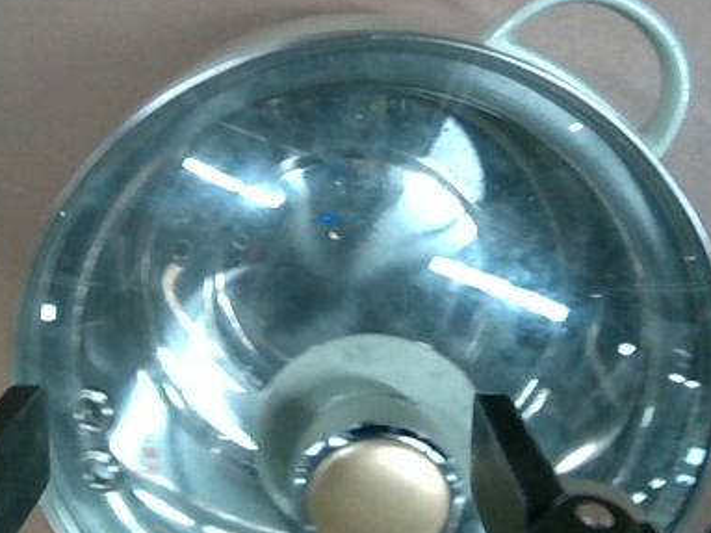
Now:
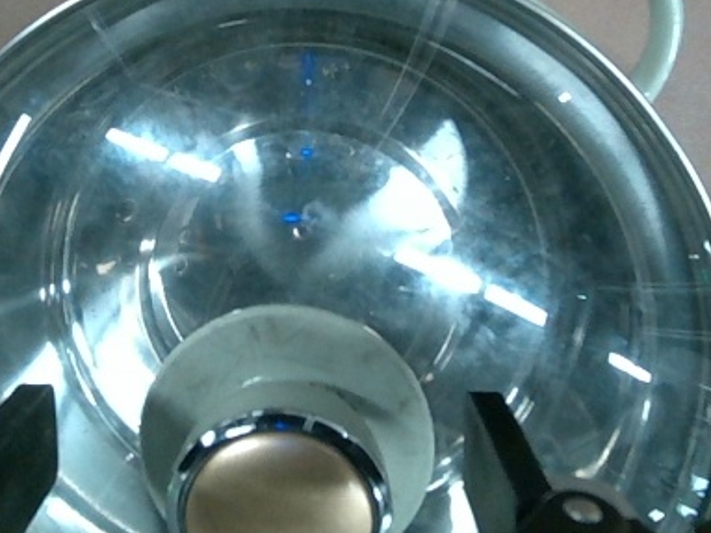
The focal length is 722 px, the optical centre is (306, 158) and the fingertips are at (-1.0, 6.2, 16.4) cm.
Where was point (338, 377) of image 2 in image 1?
[415, 391]
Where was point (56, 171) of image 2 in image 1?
[147, 205]
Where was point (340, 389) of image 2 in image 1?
[416, 401]
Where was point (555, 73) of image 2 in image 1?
[573, 126]
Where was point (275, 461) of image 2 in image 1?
[372, 461]
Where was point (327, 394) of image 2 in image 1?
[407, 406]
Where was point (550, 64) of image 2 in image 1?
[569, 120]
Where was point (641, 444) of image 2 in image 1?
[644, 430]
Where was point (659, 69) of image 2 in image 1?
[669, 130]
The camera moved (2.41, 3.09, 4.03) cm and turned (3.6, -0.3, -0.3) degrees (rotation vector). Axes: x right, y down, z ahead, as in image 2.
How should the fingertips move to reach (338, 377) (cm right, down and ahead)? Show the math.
Match in image 1: (415, 391)
Lens distortion: small
Corrected for the turn = (415, 391) rotated by (-3.6, 0.3, 0.3) degrees = (420, 443)
Parallax in x = 420 - 338 = 82 px
Pixels from centre = 420 - 306 = 114 px
Depth = (focal length · move right - pixels from centre · move ahead) / parallax = (722 · 2.41 - 114 · 4.03) / 82 = (1740.02 - 459.42) / 82 = 1280.6 / 82 = 15.6 cm
Right of the camera = (x - centre x) · depth / focal length = (338 - 306) · 15.6 / 722 = 0.7 cm
Down from the camera = (y - centre y) · depth / focal length = (377 - 158) · 15.6 / 722 = 4.7 cm
From the fingertips = (right, down, depth) - fingertips = (0.7, 4.7, 15.6) - (-1.0, 6.2, 16.4) = (1.7, -1.5, -0.8) cm
Between the fingers? maybe
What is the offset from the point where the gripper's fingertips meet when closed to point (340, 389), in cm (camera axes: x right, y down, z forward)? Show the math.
Match in image 1: (416, 401)
Lens distortion: small
Corrected for the turn = (416, 401) rotated by (-3.6, 0.3, 0.3) degrees = (421, 453)
Parallax in x = 421 - 340 = 81 px
Pixels from centre = 421 - 306 = 115 px
Depth = (focal length · move right - pixels from centre · move ahead) / parallax = (722 · 2.41 - 115 · 4.03) / 81 = (1740.02 - 463.45) / 81 = 1276.57 / 81 = 15.8 cm
Right of the camera = (x - centre x) · depth / focal length = (340 - 306) · 15.8 / 722 = 0.7 cm
Down from the camera = (y - centre y) · depth / focal length = (389 - 158) · 15.8 / 722 = 5.1 cm
From the fingertips = (right, down, depth) - fingertips = (0.7, 5.1, 15.8) - (-1.0, 6.2, 16.4) = (1.7, -1.1, -0.6) cm
Between the fingers? maybe
